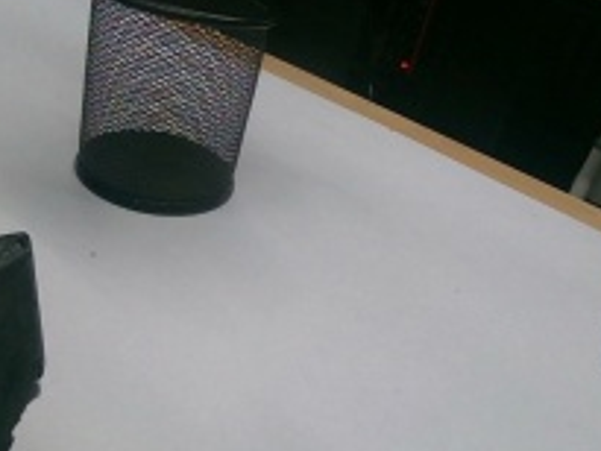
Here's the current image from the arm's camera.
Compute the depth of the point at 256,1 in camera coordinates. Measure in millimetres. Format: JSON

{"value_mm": 310}

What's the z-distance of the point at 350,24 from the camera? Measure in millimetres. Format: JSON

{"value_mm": 1621}

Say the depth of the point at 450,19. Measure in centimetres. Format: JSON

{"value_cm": 183.6}

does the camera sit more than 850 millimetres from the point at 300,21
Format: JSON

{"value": true}

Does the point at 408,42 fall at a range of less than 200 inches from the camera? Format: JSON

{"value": true}

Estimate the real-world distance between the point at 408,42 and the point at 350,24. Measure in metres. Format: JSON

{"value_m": 0.357}

